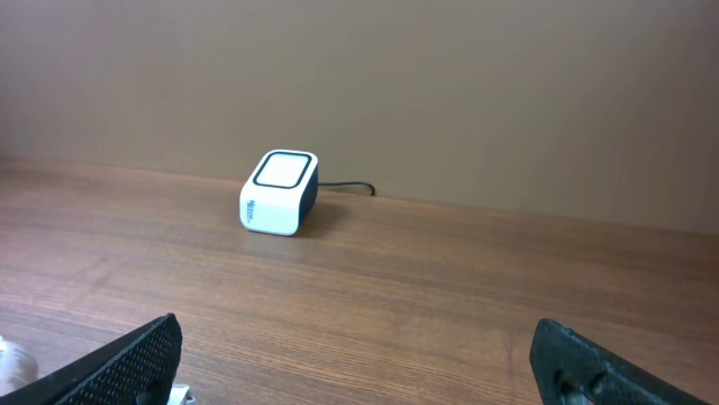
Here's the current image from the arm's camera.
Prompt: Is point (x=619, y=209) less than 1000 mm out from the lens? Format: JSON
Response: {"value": true}

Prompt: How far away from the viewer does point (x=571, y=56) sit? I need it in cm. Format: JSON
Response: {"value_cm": 49.3}

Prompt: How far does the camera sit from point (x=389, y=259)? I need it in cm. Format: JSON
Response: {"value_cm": 46.3}

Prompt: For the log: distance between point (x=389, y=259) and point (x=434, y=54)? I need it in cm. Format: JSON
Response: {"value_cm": 30.4}

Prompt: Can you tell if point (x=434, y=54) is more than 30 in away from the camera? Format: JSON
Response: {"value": false}

